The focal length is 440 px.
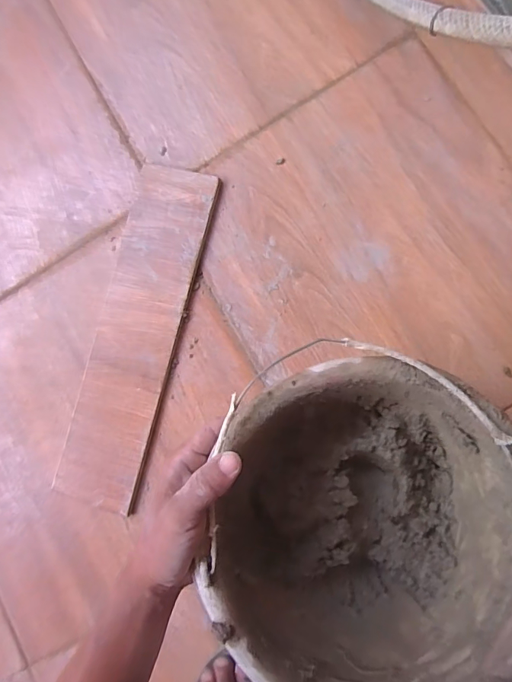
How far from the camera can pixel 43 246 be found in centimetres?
53.6

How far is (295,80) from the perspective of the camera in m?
0.498

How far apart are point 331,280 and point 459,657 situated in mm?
342

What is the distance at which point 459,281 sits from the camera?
45.5 cm

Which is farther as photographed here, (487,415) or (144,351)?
(144,351)

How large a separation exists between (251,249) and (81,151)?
0.814ft

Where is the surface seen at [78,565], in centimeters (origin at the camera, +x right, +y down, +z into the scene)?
(-20.3, 25.6, 50.0)

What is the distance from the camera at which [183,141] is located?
0.511 m

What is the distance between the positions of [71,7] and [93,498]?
1.947ft

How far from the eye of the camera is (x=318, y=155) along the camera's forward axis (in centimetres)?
48.7

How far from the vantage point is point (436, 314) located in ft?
1.495

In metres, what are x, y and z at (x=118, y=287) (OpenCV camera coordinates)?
(-0.159, -0.062, 0.508)

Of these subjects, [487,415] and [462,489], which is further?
[462,489]

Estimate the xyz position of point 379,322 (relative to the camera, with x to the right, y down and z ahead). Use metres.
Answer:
(0.131, -0.020, 0.468)

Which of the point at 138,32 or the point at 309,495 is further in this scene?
the point at 138,32

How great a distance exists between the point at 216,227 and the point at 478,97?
31.1cm

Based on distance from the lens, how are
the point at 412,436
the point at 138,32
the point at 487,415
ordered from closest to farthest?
1. the point at 487,415
2. the point at 412,436
3. the point at 138,32

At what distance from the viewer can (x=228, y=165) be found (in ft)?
1.648

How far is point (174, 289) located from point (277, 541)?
0.921 ft

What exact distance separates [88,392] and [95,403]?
0.62 inches

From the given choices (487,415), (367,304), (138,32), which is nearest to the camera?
(487,415)

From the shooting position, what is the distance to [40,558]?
51.2 centimetres

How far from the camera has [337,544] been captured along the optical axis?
386mm
